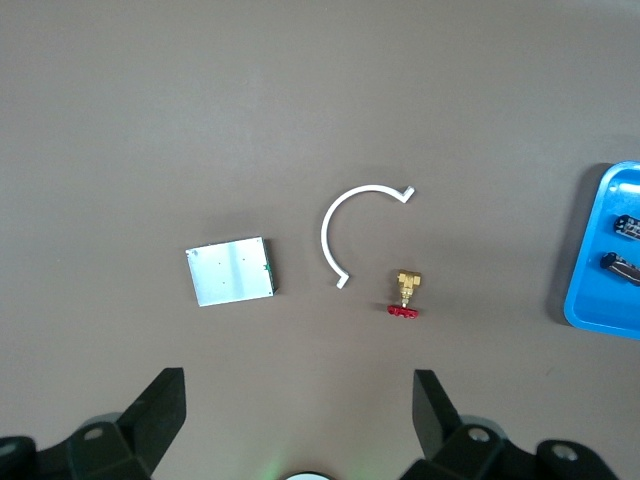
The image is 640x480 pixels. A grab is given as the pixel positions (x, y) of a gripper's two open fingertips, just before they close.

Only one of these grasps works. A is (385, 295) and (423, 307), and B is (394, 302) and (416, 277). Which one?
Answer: A

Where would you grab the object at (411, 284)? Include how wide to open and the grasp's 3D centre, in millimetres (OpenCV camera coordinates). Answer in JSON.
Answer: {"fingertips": [[392, 290], [417, 292]], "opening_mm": 41, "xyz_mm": [135, 78, 642]}

